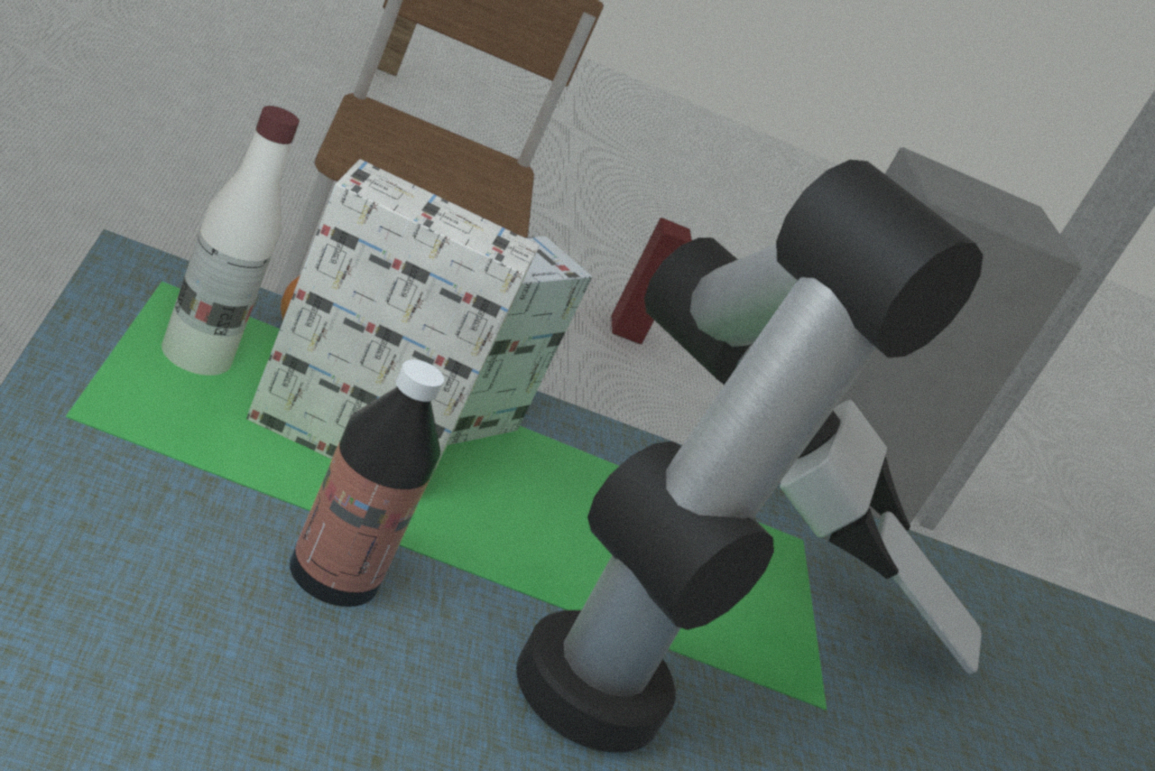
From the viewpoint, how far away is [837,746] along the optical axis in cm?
118.6

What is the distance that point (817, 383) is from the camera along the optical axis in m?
0.95

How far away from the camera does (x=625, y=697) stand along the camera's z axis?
1.07 meters

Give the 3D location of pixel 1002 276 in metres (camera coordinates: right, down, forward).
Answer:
(0.696, -0.178, 2.437)

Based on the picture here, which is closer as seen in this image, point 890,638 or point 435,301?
point 435,301

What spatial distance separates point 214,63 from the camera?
165.13 inches

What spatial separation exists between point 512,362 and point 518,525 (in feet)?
0.48

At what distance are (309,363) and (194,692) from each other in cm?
31.6

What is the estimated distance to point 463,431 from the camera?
131.1 cm

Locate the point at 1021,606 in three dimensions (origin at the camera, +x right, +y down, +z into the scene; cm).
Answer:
(44.9, 22.4, 150.7)

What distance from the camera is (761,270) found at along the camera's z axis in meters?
1.08

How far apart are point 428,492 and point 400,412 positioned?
23.4cm

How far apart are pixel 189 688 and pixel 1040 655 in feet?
2.80

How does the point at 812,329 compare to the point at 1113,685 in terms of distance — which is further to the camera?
the point at 1113,685

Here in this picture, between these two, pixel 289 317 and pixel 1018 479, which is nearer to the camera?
pixel 289 317

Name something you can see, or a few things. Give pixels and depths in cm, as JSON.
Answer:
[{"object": "box", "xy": [387, 307], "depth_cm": 114.9}]

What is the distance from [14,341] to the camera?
2753mm

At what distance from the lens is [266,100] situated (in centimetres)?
413.4
